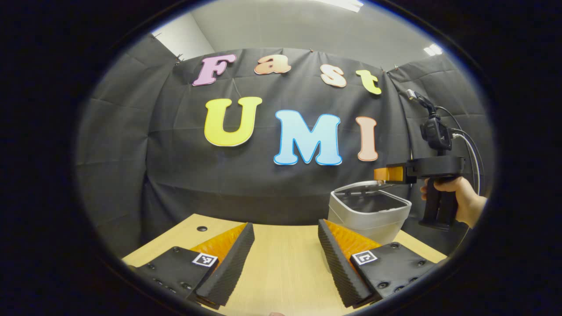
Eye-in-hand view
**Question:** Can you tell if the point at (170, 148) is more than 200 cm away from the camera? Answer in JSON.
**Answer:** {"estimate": false}

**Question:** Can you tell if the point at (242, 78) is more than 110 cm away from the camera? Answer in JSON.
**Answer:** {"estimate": false}

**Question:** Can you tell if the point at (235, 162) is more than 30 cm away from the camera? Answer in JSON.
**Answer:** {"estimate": true}

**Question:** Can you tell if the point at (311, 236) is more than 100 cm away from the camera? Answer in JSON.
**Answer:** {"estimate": false}

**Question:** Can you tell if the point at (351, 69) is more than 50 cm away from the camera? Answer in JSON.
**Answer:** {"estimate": true}

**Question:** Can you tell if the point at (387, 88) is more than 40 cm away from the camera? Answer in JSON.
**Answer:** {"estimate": true}

